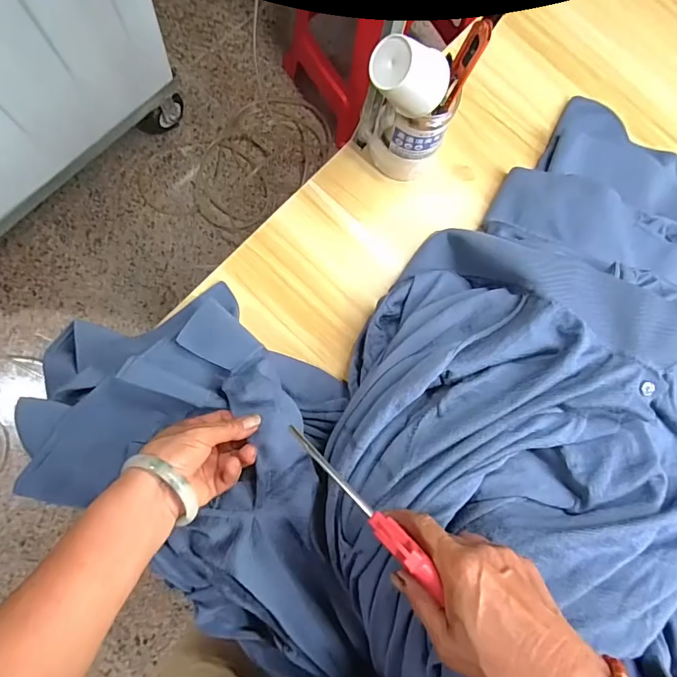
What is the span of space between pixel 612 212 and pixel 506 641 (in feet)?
1.474

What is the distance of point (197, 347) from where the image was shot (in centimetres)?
46.3

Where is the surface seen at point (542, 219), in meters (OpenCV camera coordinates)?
(0.236, -0.137, 0.511)

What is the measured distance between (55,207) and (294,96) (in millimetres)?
757

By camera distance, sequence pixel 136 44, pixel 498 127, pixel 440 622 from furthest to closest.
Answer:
pixel 136 44, pixel 498 127, pixel 440 622

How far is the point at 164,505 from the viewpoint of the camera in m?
0.350

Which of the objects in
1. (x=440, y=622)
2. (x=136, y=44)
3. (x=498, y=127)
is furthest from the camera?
(x=136, y=44)

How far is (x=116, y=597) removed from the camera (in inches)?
12.35

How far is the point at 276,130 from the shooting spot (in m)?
1.304

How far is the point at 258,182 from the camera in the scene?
1.282 metres

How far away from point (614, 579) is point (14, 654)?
41.2 centimetres

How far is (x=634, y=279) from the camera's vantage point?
0.459 m

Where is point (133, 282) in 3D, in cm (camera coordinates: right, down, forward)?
(-56.7, -15.4, 122.0)

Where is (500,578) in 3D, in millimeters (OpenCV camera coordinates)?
(104, 154, 283)

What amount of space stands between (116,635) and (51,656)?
0.994 m

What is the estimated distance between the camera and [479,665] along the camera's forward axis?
0.851 feet

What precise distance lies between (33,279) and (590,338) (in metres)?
1.320

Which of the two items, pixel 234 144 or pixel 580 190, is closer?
pixel 580 190

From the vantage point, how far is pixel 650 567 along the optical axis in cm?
34.3

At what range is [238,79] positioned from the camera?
1.328 meters

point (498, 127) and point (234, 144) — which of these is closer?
point (498, 127)

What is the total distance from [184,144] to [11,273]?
58.7cm
